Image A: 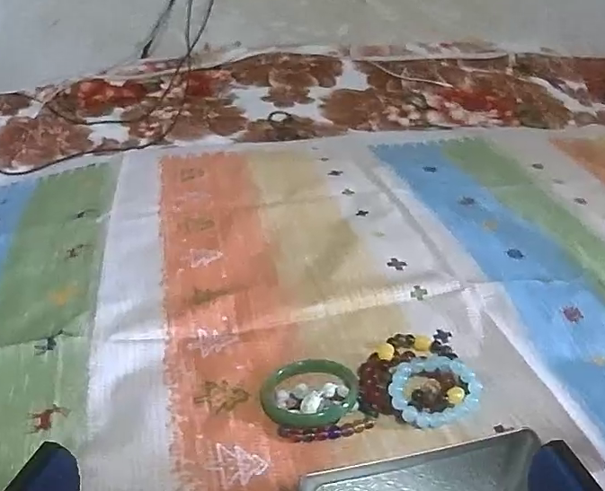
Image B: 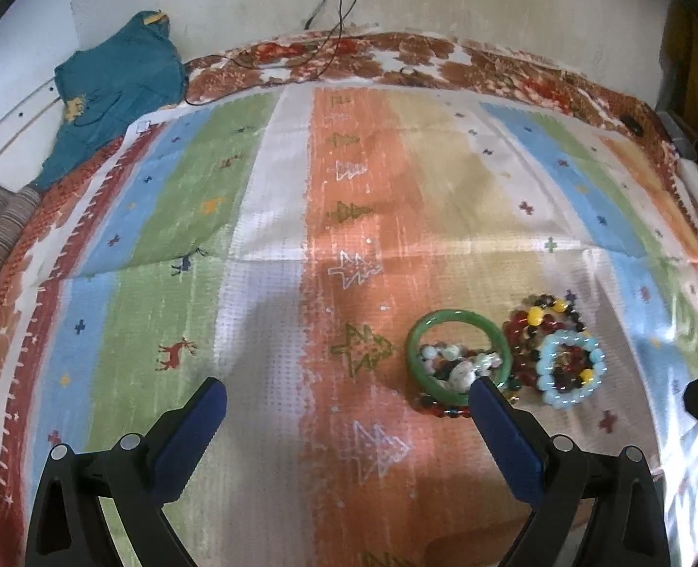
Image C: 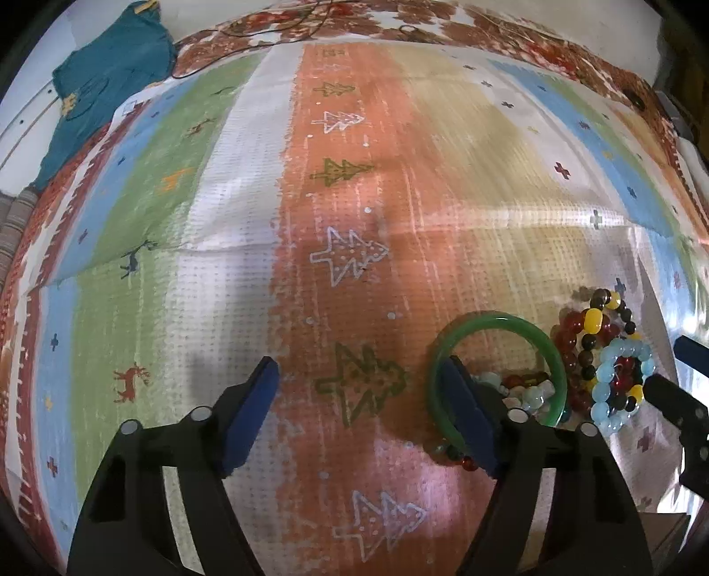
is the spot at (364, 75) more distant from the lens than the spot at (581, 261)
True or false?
true
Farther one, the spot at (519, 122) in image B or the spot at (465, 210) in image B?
the spot at (519, 122) in image B
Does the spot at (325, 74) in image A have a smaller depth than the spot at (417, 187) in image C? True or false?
false
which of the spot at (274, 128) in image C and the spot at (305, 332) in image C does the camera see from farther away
the spot at (274, 128) in image C
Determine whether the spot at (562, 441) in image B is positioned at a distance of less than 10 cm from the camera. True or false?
true
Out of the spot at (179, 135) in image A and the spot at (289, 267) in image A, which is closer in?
the spot at (289, 267) in image A
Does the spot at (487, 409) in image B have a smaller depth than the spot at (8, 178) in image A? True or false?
true
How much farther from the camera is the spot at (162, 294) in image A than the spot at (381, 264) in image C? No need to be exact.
37 cm
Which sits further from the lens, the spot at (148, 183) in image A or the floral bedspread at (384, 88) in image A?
the floral bedspread at (384, 88) in image A
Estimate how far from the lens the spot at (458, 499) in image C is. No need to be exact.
9 cm
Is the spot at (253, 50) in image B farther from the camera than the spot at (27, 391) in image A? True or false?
true
